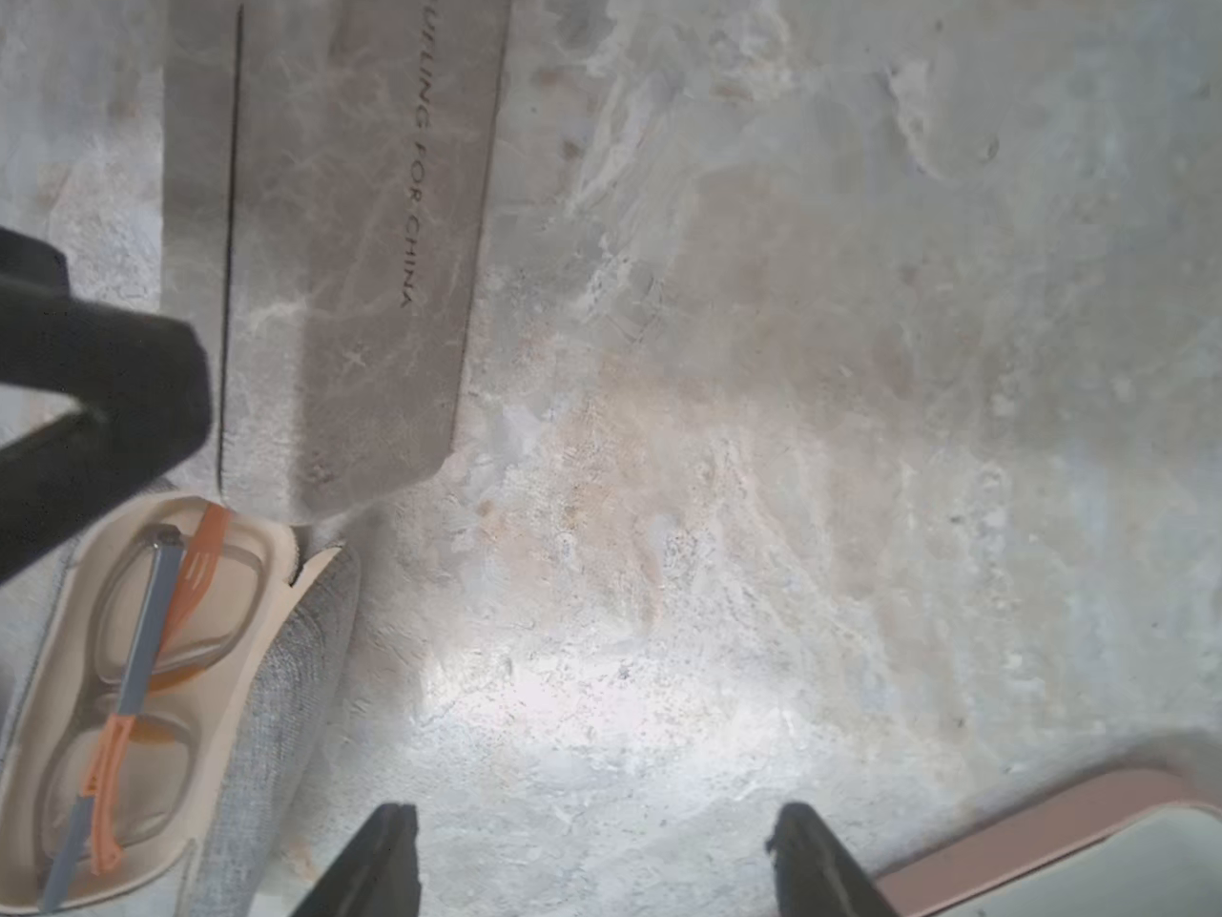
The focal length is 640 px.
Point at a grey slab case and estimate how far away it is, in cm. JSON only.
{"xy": [321, 241], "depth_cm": 12.0}
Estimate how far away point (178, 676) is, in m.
0.192
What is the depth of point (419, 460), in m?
0.174
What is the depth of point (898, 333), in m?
0.153
